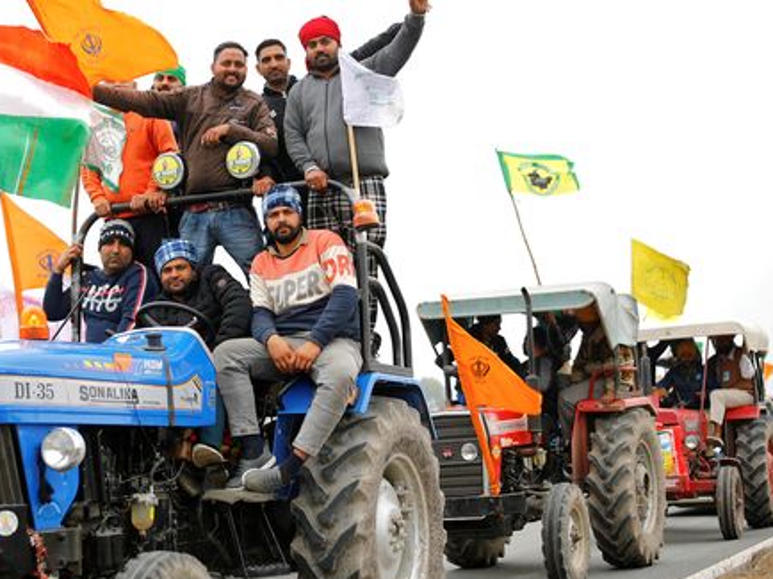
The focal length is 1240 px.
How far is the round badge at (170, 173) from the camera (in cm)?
773.8
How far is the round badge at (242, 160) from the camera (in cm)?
762.9
